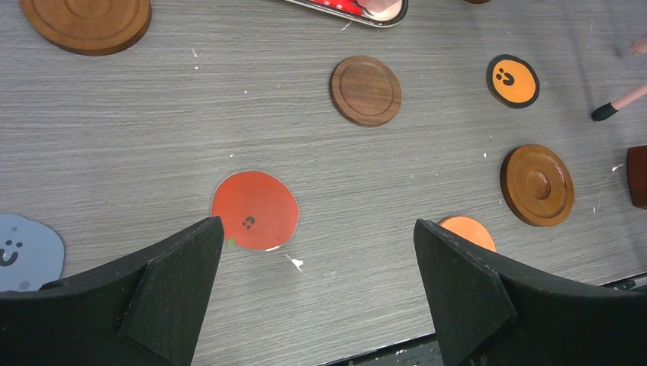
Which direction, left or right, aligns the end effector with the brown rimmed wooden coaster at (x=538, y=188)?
Right
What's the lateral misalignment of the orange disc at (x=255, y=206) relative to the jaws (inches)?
2.5 inches to the left
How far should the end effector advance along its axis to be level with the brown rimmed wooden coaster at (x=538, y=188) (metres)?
0.187 metres
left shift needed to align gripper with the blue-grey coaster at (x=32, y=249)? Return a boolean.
True
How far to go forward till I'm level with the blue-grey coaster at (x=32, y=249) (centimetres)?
5.2 centimetres
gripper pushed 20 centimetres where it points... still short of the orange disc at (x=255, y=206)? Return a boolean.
False
